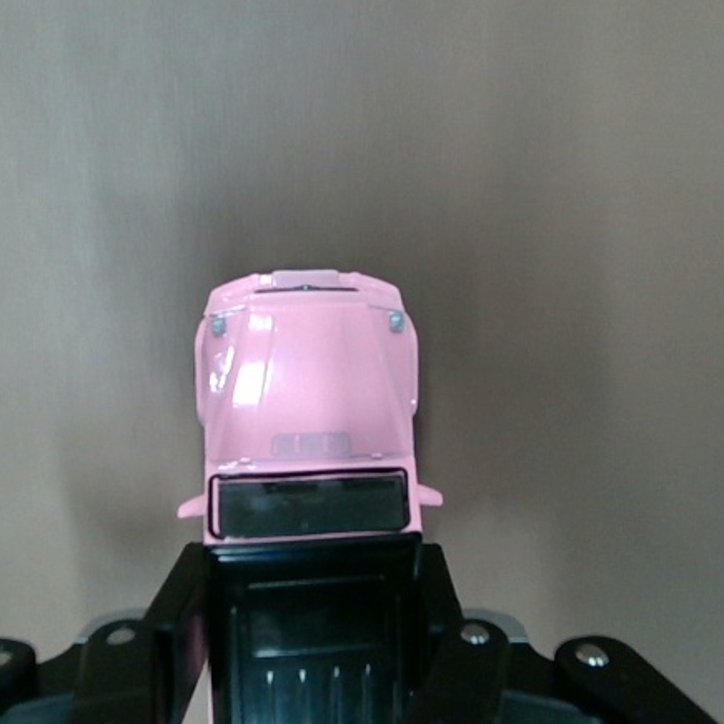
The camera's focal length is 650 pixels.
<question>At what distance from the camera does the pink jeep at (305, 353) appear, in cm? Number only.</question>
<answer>13.5</answer>
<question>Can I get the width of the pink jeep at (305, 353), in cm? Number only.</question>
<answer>4.8</answer>
